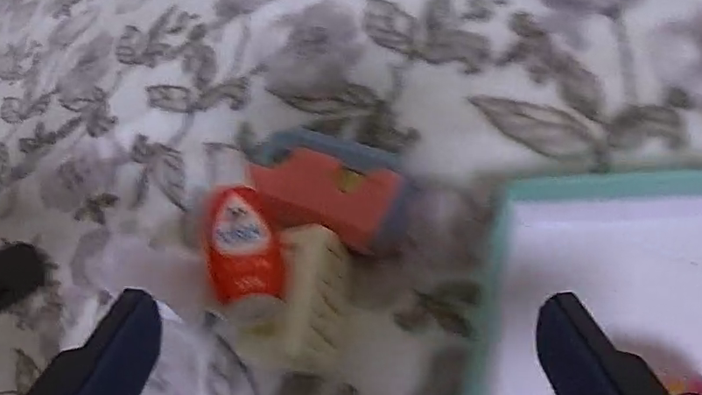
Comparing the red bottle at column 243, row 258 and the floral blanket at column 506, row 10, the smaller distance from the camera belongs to the red bottle.
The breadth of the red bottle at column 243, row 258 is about 3 cm.
